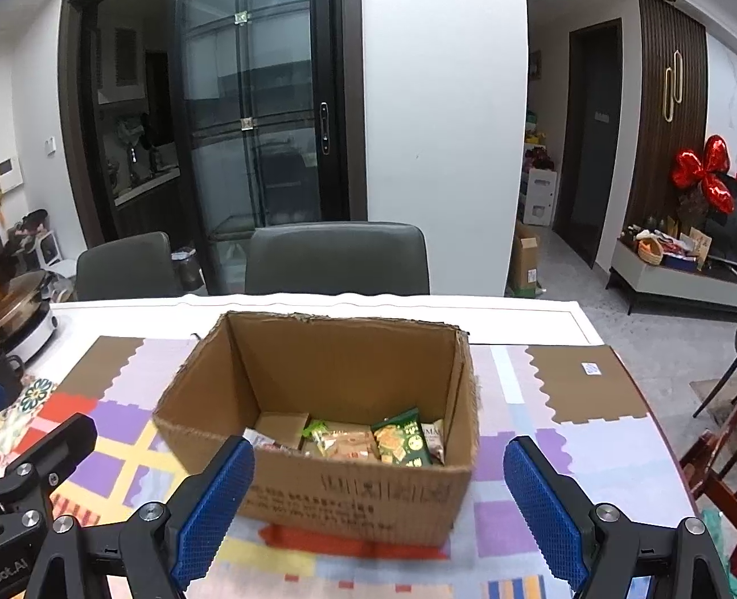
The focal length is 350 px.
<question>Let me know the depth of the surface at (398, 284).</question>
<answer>68.4 centimetres</answer>
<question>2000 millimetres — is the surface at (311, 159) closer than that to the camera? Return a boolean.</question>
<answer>true</answer>
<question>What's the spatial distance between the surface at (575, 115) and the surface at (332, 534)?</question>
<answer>362.5 centimetres</answer>
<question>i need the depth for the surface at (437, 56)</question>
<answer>102.5 centimetres</answer>
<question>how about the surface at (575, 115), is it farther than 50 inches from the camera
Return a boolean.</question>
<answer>true</answer>
